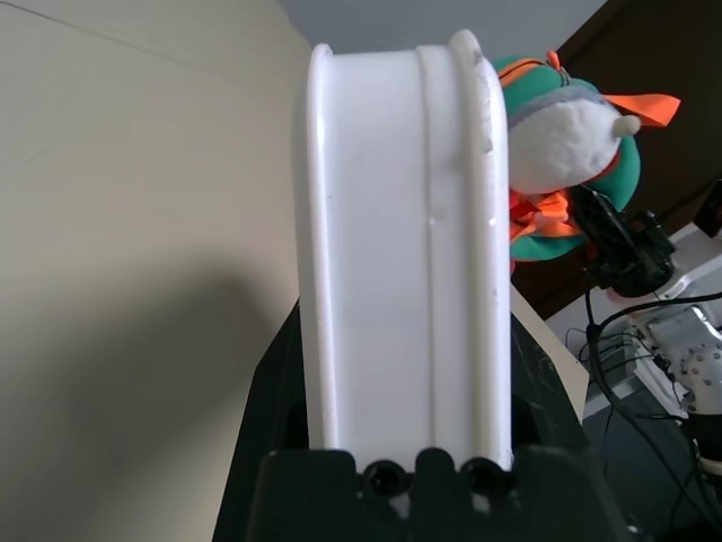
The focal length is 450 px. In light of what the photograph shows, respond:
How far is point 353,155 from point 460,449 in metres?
0.047

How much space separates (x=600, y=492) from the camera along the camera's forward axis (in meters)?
0.058

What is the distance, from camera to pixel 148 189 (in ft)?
0.895

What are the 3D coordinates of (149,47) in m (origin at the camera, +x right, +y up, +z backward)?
(-0.188, 0.199, -0.385)

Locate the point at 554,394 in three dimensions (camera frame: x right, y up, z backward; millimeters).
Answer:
(32, -20, -75)

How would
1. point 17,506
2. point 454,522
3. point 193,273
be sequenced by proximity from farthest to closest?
point 193,273, point 17,506, point 454,522

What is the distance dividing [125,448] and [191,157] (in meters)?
0.221

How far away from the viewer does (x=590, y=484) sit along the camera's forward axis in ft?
0.194

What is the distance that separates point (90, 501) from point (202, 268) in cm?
13.8

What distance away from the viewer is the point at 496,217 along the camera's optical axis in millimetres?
65

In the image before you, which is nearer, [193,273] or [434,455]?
[434,455]

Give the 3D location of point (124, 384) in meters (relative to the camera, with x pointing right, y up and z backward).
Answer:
(-0.102, -0.047, -0.188)

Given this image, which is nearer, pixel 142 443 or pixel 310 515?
pixel 310 515

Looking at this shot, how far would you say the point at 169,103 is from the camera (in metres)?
0.352

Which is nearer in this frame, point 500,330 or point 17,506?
point 500,330

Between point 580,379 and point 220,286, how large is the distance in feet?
2.272

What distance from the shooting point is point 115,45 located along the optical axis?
1.138ft

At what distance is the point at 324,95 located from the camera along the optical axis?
0.068 meters

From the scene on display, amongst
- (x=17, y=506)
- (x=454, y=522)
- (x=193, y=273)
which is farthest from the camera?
(x=193, y=273)

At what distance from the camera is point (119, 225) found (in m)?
0.238

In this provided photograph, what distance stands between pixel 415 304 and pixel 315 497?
0.030 m

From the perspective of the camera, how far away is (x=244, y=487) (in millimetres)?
67
